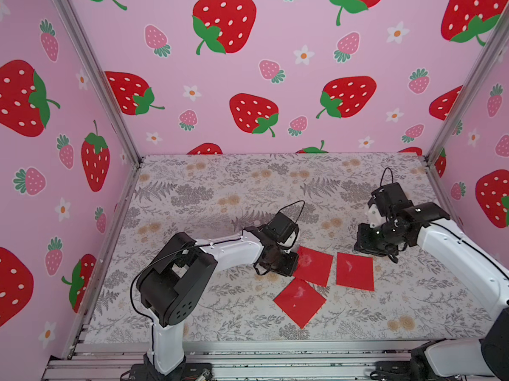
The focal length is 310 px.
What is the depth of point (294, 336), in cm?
82.0
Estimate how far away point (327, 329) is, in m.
0.83
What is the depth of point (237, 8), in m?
0.86
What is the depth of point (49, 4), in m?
0.80
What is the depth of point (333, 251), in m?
0.98
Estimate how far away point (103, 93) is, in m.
1.00
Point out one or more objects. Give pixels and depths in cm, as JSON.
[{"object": "aluminium base rail", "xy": [252, 380], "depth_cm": 76.4}]
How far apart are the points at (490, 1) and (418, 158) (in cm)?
56.2
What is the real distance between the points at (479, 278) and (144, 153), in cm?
116.2
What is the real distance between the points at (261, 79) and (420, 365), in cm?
89.0
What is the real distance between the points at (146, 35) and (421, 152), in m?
1.09
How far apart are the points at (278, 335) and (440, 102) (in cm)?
94.5
